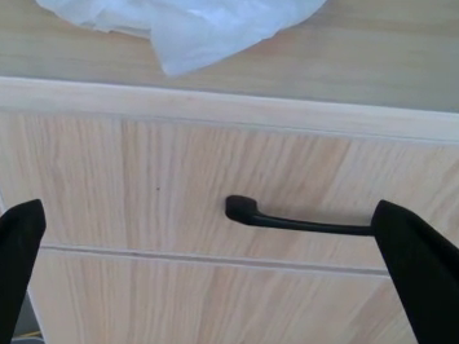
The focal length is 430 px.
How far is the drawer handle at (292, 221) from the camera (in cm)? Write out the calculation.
Physical size ≈ 9.2 cm
Opposite edges: (225, 206), (349, 235)
Size in the image = sqrt((349 - 225)^2 + (235 - 206)^2) = 127 px
Distance = focal length * physical size / size in the image = 430 * 9.2 / 127 = 31.1 cm
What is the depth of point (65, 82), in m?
0.24
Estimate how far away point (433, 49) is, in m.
0.28
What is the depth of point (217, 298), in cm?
39.0
